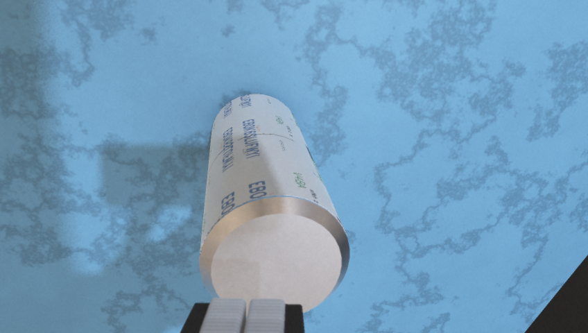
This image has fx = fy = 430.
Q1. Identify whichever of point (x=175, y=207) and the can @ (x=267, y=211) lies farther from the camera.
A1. point (x=175, y=207)

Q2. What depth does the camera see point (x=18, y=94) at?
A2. ~238 millimetres

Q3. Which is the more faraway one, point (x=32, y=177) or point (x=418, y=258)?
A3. point (x=418, y=258)

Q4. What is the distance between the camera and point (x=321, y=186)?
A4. ~165 millimetres

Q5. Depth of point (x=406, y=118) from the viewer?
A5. ~277 millimetres

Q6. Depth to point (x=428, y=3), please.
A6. ~248 millimetres

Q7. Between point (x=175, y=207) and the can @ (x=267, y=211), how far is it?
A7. ~160 millimetres

